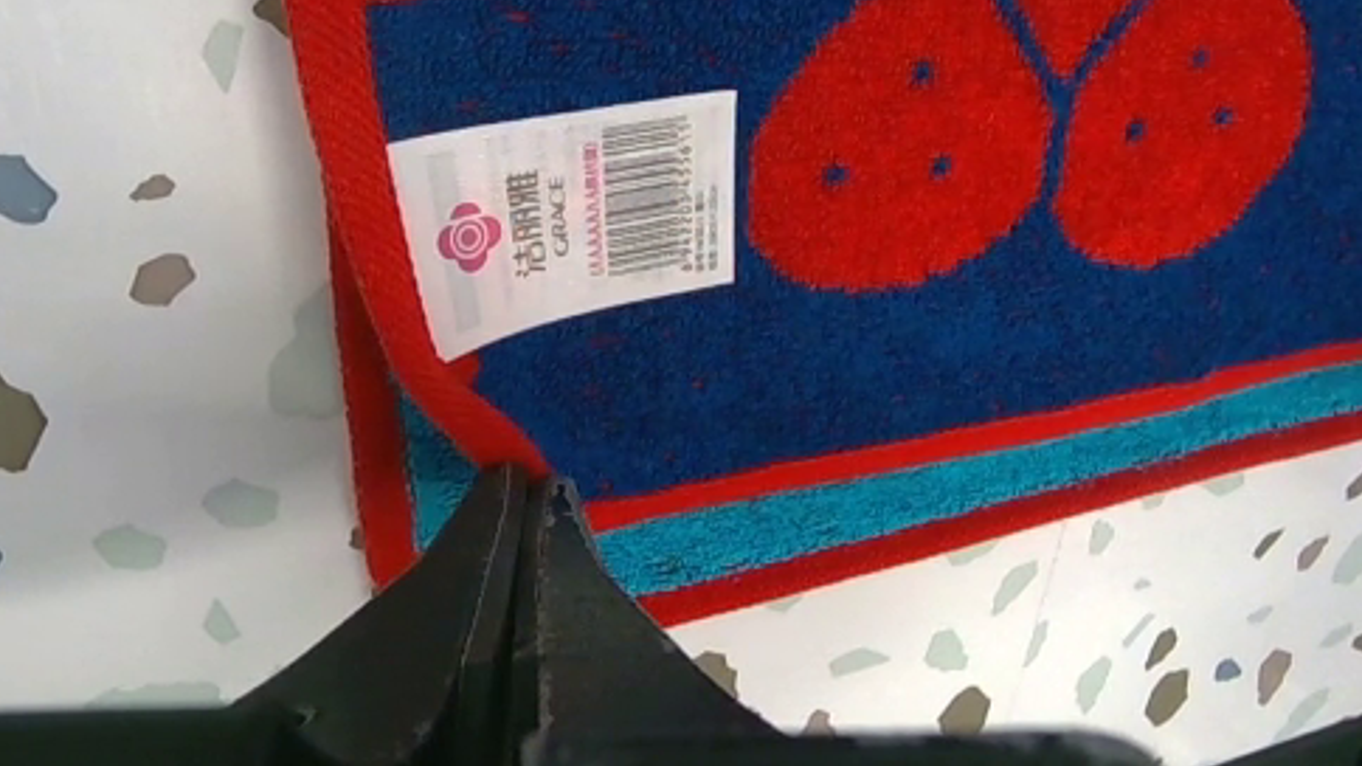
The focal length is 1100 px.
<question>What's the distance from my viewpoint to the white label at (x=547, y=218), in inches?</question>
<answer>6.1 inches or so.</answer>
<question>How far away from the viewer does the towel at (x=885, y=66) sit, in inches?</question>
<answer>It's about 6.4 inches away.</answer>
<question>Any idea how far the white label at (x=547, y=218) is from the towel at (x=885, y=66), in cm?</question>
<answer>5.6 centimeters or so.</answer>
